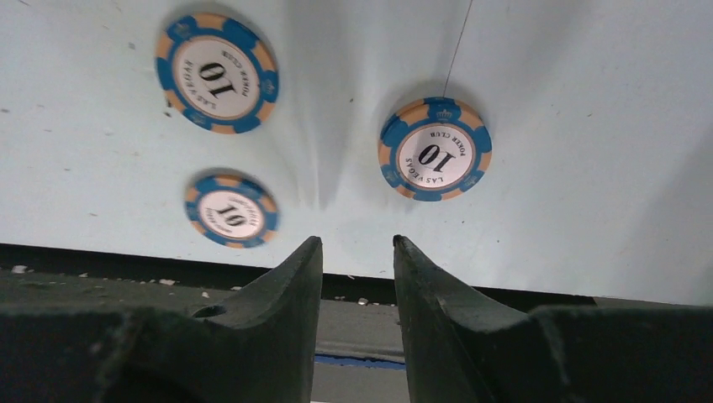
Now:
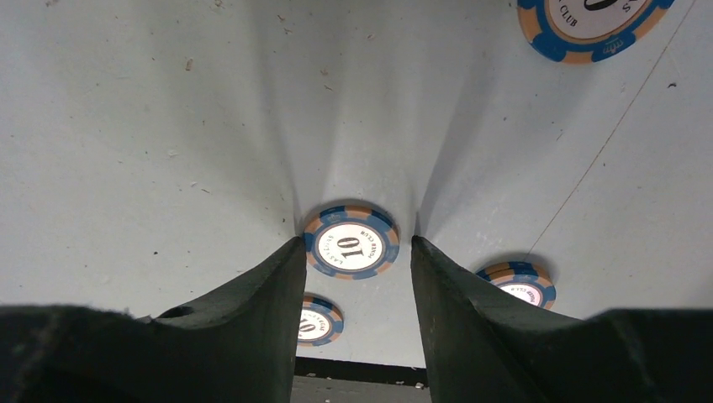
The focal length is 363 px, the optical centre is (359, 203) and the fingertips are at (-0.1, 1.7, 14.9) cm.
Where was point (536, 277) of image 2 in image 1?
[458, 112]
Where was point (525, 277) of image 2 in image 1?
[444, 113]
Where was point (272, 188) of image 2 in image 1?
out of view
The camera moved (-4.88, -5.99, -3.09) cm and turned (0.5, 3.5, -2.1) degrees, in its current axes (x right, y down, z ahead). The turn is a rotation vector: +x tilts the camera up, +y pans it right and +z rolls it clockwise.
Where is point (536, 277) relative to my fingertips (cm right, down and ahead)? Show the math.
Match in image 1: (458, 112)
Lens distortion: small
Without the rotation = (458, 112) rotated by (-0.5, -3.5, 2.1) degrees = (437, 120)
Parallax in y = 120 - 277 = -157 px
Pixels from centre = 120 - 203 = -83 px
Depth = (focal length * move down - pixels from centre * move ahead) / parallax = (363 * (-5.99) - (-83) * (-3.09)) / (-157) = (-2174.37 - 256.47) / (-157) = -2430.84 / (-157) = 15.5 cm
Right of the camera = (x - centre x) * depth / focal length = (536 - 359) * 15.5 / 363 = 7.6 cm
Down from the camera = (y - centre y) * depth / focal length = (277 - 203) * 15.5 / 363 = 3.2 cm
Offset = (right, down, depth) - fingertips = (7.6, 3.2, 15.5) - (-0.1, 1.7, 14.9) = (7.7, 1.5, 0.6) cm
Would closing now pinch that exact spot? no
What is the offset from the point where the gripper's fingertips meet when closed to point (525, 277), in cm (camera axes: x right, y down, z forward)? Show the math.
Match in image 1: (444, 113)
Lens distortion: small
Without the rotation = (444, 113) rotated by (-0.5, -3.5, 2.1) degrees = (424, 120)
Parallax in y = 120 - 277 = -157 px
Pixels from centre = 120 - 203 = -83 px
Depth = (focal length * move down - pixels from centre * move ahead) / parallax = (363 * (-5.99) - (-83) * (-3.09)) / (-157) = (-2174.37 - 256.47) / (-157) = -2430.84 / (-157) = 15.5 cm
Right of the camera = (x - centre x) * depth / focal length = (525 - 359) * 15.5 / 363 = 7.1 cm
Down from the camera = (y - centre y) * depth / focal length = (277 - 203) * 15.5 / 363 = 3.2 cm
Offset = (right, down, depth) - fingertips = (7.1, 3.2, 15.5) - (-0.1, 1.7, 14.9) = (7.2, 1.5, 0.6) cm
Would closing now pinch that exact spot? no
